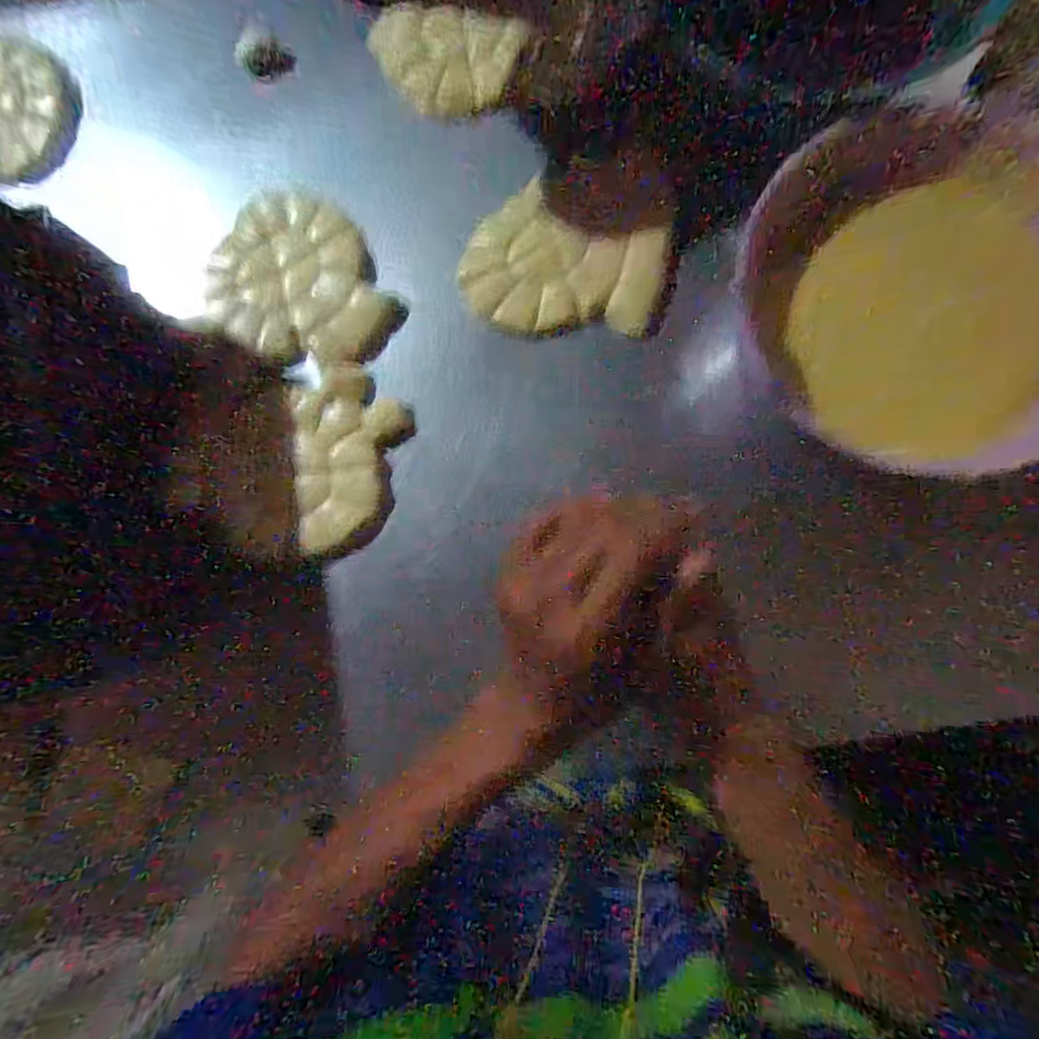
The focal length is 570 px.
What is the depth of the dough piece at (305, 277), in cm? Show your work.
Edges: (205, 304), (406, 305)
Physical span ≈ 20.1 cm
Span in pixels = √((406 − 205)² + (305 − 304)²) = 201 px
Depth = focal length × physical span / span in pixels = 570 × 20.1 / 201 = 57.0 cm
